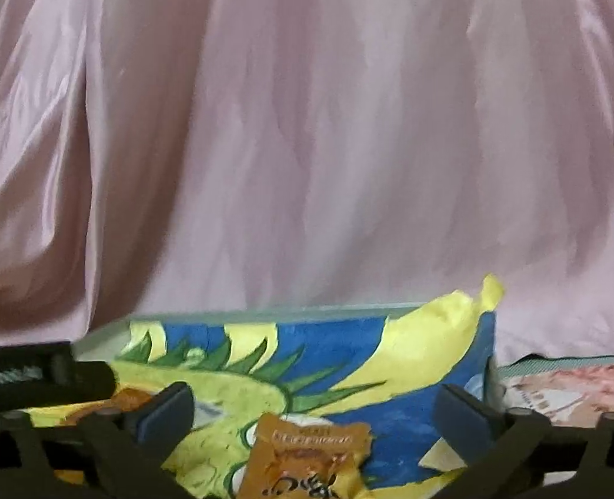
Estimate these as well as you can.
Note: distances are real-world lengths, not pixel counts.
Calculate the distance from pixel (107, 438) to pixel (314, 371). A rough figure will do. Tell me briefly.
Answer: The distance of pixel (107, 438) from pixel (314, 371) is about 25 cm.
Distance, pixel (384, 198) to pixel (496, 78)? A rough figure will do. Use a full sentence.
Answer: Measured point to point, pixel (384, 198) and pixel (496, 78) are 16 cm apart.
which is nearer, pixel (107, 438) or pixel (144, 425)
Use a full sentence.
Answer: Measured from the camera, the closer of pixel (107, 438) and pixel (144, 425) is pixel (107, 438).
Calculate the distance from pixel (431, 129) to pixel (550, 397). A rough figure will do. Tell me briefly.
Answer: Pixel (431, 129) and pixel (550, 397) sit about 26 cm from each other.
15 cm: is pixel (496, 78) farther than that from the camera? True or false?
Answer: True.
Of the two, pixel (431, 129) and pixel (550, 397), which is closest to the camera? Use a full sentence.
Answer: In the depth comparison of pixel (431, 129) and pixel (550, 397), the closer one is pixel (550, 397).
